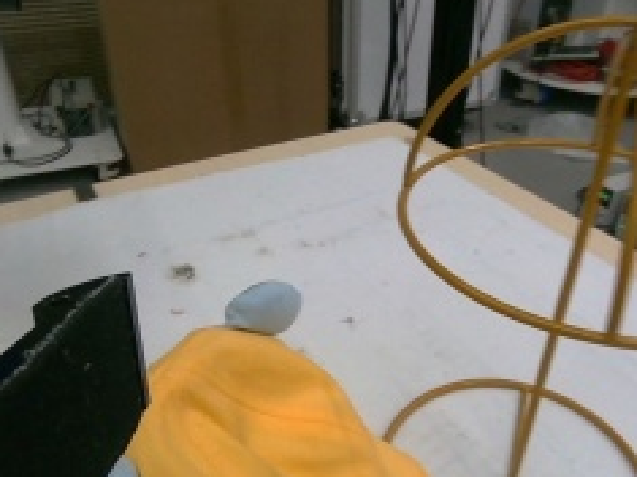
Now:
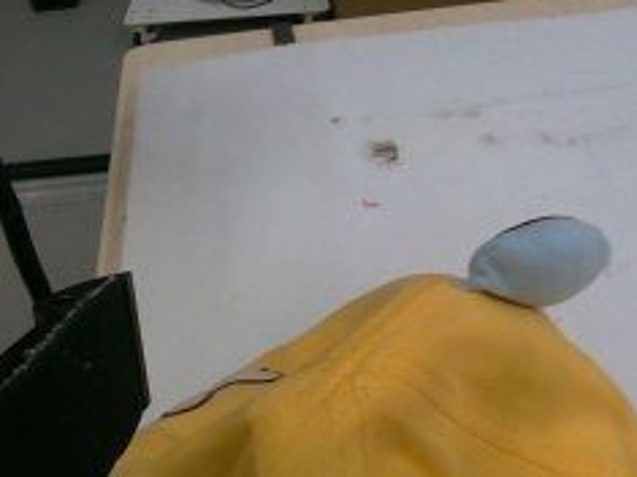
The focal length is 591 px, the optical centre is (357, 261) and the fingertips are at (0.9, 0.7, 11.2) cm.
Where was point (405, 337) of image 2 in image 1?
[190, 352]
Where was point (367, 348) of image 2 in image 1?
[170, 360]
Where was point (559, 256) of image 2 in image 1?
[271, 300]
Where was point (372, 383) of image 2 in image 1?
[174, 374]
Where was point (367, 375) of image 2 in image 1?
[171, 371]
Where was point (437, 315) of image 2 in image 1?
[208, 340]
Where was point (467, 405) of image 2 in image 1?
[233, 385]
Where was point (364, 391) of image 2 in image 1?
[171, 378]
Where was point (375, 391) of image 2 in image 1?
[177, 378]
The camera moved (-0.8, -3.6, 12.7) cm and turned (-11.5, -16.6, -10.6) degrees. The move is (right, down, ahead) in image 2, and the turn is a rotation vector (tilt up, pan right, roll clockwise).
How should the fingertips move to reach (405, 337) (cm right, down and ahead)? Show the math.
Same point in image 1: (190, 352)
Lens distortion: small
With the camera's turn undone = (190, 352) rotated by (11.5, 16.6, 10.6) degrees = (363, 216)
Shift in y = 216 − 337 = -121 px
Pixels from centre = 216 − 261 = -45 px
Depth = (focal length × move down − pixels from centre × move ahead) ÷ shift = (591 × (-3.6) − (-45) × 12.7) ÷ (-121) = (-2127.6 − (-571.5)) ÷ (-121) = -1556.1 ÷ (-121) = 12.9 cm
Right of the camera = (x − centre x) × depth ÷ focal length = (405 − 357) × 12.9 ÷ 591 = 1.0 cm
Down from the camera = (y − centre y) × depth ÷ focal length = (337 − 261) × 12.9 ÷ 591 = 1.7 cm
Offset = (right, down, depth) − fingertips = (1.0, 1.7, 12.9) − (0.9, 0.7, 11.2) = (0.1, 1.0, 1.7) cm
Between the fingers? maybe
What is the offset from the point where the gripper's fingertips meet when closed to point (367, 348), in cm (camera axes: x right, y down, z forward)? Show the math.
Same point in image 1: (170, 360)
Lens distortion: small
With the camera's turn undone = (170, 360) rotated by (11.5, 16.6, 10.6) degrees = (344, 220)
Shift in y = 220 − 348 = -128 px
Pixels from centre = 220 − 261 = -41 px
Depth = (focal length × move down − pixels from centre × move ahead) ÷ shift = (591 × (-3.6) − (-41) × 12.7) ÷ (-128) = (-2127.6 − (-520.7)) ÷ (-128) = -1606.9 ÷ (-128) = 12.6 cm
Right of the camera = (x − centre x) × depth ÷ focal length = (367 − 357) × 12.6 ÷ 591 = 0.2 cm
Down from the camera = (y − centre y) × depth ÷ focal length = (348 − 261) × 12.6 ÷ 591 = 1.9 cm
Offset = (right, down, depth) − fingertips = (0.2, 1.9, 12.6) − (0.9, 0.7, 11.2) = (-0.7, 1.2, 1.4) cm
Between the fingers? maybe
